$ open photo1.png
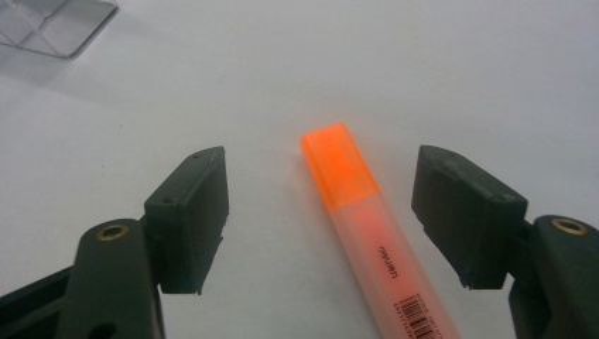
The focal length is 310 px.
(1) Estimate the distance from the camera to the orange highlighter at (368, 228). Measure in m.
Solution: 0.124 m
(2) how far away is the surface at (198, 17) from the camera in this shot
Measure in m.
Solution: 0.214 m
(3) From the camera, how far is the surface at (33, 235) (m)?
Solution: 0.144 m
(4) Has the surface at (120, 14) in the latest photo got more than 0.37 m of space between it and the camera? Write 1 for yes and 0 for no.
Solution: 0
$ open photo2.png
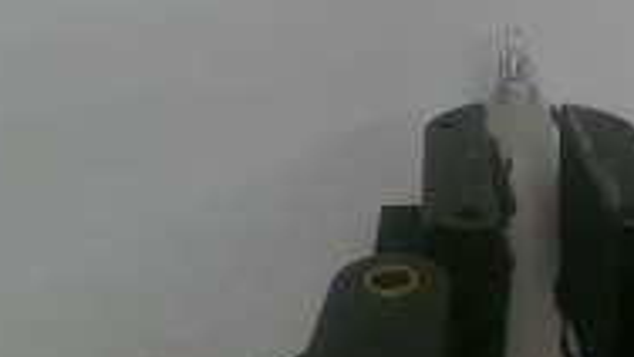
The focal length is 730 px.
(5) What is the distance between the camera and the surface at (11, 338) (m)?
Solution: 0.110 m
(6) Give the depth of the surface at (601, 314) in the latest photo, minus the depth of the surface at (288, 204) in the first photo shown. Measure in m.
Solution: -0.069 m
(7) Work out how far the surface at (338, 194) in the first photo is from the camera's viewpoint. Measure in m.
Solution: 0.131 m
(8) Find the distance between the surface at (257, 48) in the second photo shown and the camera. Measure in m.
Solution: 0.127 m
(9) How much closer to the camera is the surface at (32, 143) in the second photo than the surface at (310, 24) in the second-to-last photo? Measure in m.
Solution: 0.082 m
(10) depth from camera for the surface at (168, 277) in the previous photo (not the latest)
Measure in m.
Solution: 0.072 m
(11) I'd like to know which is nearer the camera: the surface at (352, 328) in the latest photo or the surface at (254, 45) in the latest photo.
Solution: the surface at (352, 328) in the latest photo
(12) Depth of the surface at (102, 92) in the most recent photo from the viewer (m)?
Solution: 0.126 m
